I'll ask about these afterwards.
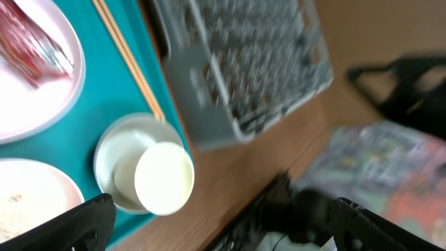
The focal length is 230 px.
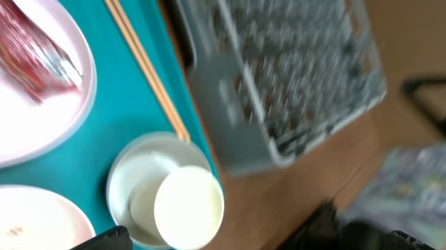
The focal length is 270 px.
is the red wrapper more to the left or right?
left

